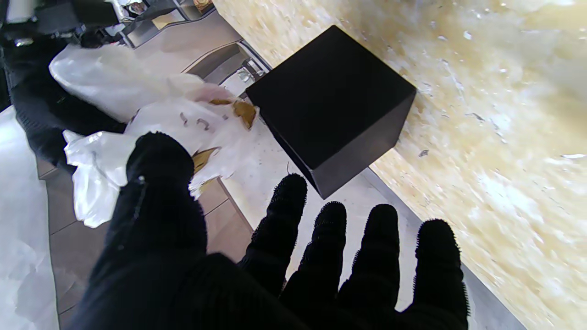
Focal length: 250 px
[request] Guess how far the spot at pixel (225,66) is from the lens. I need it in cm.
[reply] It's about 84.7cm away.
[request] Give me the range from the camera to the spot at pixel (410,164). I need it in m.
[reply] About 0.404m.
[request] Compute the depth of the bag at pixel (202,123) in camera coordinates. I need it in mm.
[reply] Its depth is about 201mm.
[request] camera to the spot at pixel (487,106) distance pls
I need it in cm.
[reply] Its depth is about 21.0cm.
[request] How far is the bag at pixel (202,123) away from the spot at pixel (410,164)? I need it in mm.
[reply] Looks like 334mm.
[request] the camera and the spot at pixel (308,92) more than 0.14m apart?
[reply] Yes.
